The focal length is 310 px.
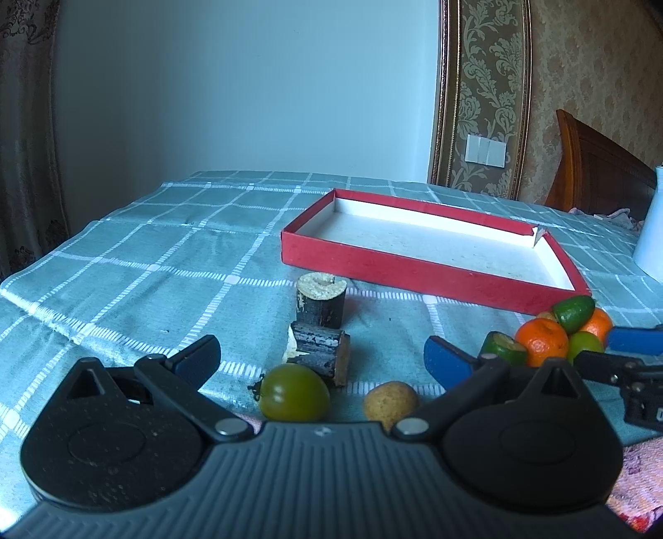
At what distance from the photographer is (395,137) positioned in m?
0.90

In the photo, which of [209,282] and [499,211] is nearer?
[209,282]

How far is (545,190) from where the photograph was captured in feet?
3.44

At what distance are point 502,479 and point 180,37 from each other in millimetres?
1048

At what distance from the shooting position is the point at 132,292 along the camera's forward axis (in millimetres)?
244

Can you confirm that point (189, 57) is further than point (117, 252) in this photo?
Yes

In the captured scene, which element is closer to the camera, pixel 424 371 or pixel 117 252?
pixel 424 371

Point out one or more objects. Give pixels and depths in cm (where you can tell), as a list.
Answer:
- small tan fruit [390, 400]: 14.1 cm
- red tray [373, 265]: 27.6 cm
- white jug [651, 232]
- dark stub [321, 301]: 20.3 cm

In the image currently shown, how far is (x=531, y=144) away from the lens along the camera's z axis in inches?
37.18

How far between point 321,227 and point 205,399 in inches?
13.22

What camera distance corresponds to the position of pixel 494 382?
3.08 inches

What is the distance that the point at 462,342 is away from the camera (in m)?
0.21

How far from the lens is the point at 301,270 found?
0.30 meters

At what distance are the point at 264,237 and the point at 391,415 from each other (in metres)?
0.27

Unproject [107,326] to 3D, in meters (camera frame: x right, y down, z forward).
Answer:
(-0.170, 0.049, 0.198)

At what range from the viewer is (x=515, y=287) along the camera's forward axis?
0.24 meters

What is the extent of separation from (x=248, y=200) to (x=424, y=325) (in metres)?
0.37

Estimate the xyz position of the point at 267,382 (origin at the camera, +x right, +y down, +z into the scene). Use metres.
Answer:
(-0.026, 0.056, 0.137)
